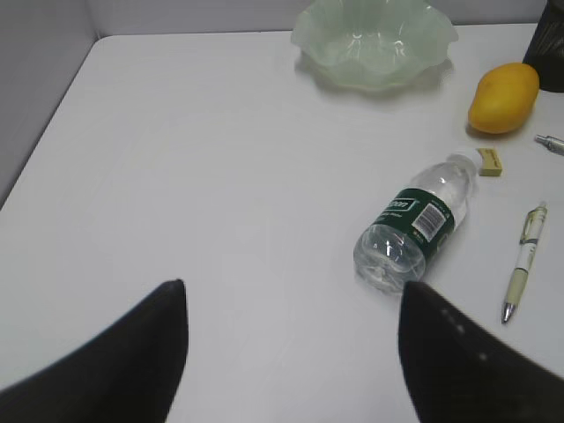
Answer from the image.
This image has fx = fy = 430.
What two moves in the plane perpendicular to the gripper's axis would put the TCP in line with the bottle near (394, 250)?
right by 0.086 m / down by 0.091 m
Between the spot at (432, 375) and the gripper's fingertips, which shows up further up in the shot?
the gripper's fingertips
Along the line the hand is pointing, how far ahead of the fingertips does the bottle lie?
around 0.212 m
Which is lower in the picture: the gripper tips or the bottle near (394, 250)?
the gripper tips
